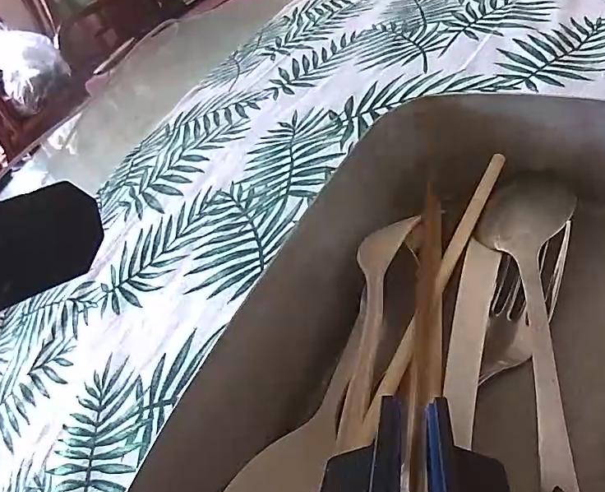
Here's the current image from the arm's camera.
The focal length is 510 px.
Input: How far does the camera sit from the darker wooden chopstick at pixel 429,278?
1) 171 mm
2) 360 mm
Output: 1)
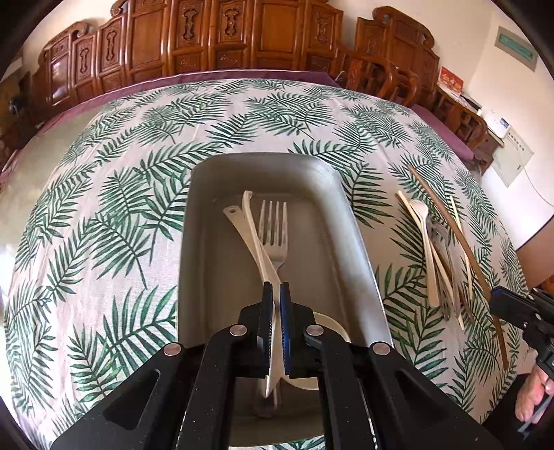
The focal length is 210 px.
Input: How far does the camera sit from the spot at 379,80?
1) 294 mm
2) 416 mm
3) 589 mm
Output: 3)
